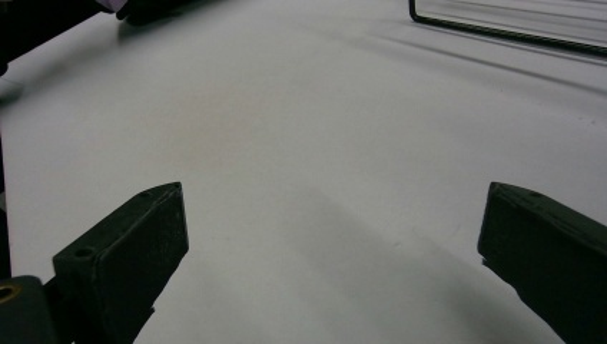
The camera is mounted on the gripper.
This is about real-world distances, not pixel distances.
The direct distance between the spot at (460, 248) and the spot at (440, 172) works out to 3.9 centimetres.
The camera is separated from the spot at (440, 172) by 14.8 centimetres.
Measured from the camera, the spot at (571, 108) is 14.8 centimetres away.
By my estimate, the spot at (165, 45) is 34.3 centimetres from the camera.
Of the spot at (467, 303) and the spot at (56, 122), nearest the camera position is the spot at (467, 303).
